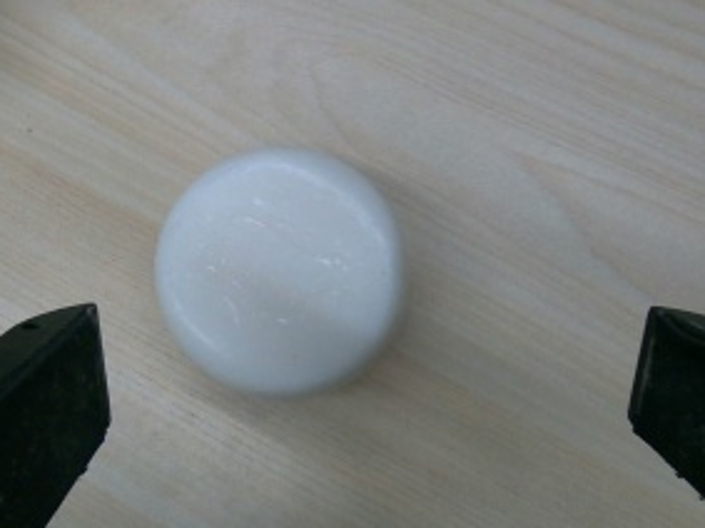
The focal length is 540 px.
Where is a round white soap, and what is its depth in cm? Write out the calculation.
Location: (280, 250)
Edges: (155, 271), (399, 271)
Span in pixels = 399 - 155 = 244 px
Actual span ≈ 6.2 cm
Depth = focal length * actual span / span in pixels = 540 * 6.2 / 244 = 13.7 cm
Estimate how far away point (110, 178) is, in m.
0.181
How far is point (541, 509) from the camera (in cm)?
15.9
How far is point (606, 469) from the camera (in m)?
0.158
